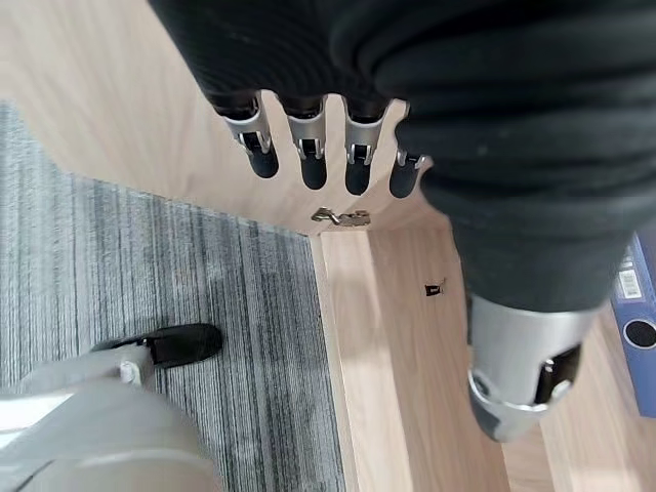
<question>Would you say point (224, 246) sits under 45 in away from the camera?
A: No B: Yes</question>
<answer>B</answer>
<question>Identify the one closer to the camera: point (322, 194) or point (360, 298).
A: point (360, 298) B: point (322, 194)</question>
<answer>B</answer>
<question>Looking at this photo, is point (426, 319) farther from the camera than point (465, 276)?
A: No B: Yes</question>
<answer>B</answer>
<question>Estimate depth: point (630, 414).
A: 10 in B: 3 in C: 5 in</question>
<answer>A</answer>
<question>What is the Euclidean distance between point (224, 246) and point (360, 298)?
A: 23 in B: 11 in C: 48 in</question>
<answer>B</answer>
